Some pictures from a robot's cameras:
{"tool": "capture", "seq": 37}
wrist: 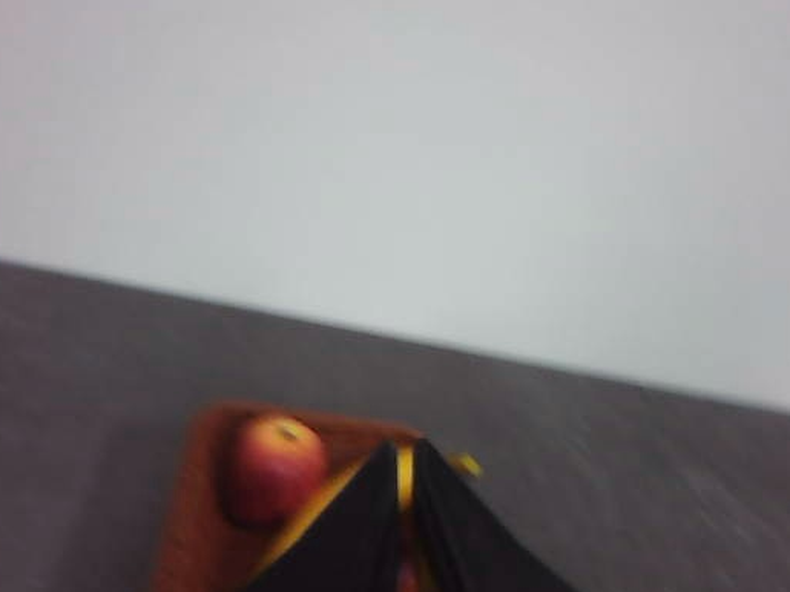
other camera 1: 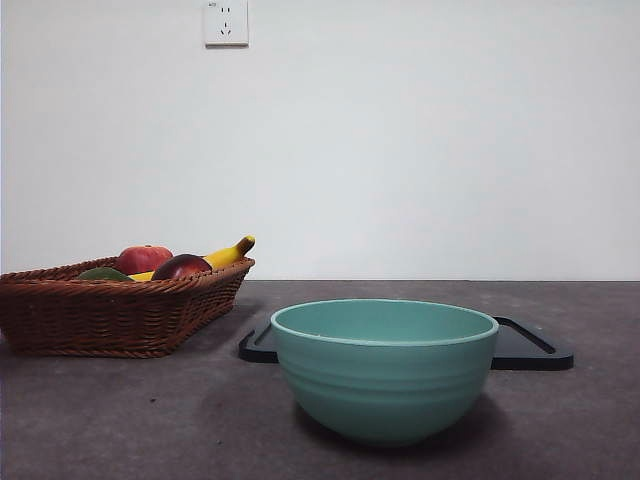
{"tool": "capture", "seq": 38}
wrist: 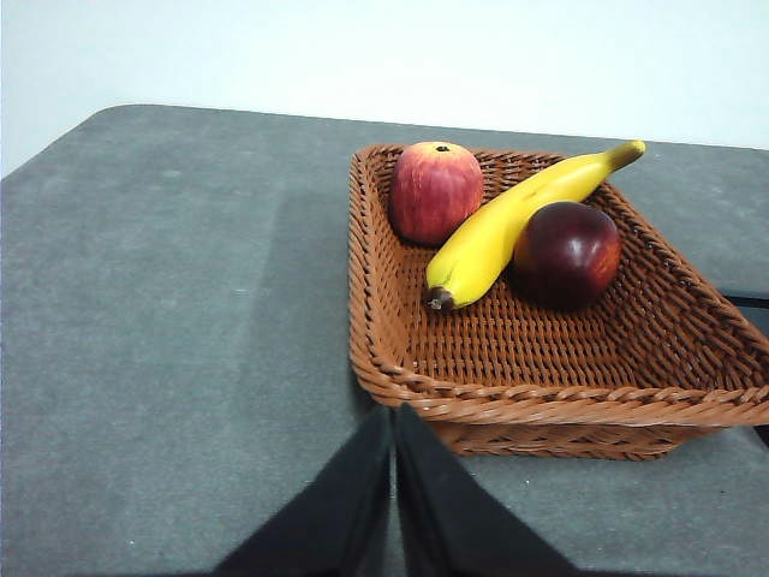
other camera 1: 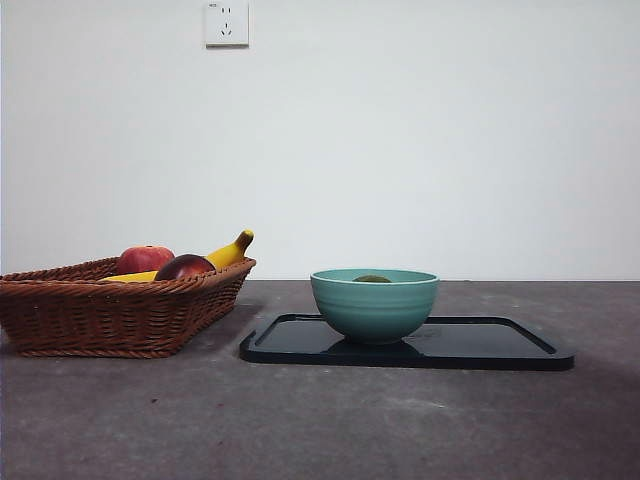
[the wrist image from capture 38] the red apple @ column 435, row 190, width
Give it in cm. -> Best guess: 6.8 centimeters.
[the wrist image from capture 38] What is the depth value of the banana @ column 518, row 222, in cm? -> It's 37.1 centimeters away.
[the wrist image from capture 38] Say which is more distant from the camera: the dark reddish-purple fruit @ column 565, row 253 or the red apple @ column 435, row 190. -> Probably the red apple.
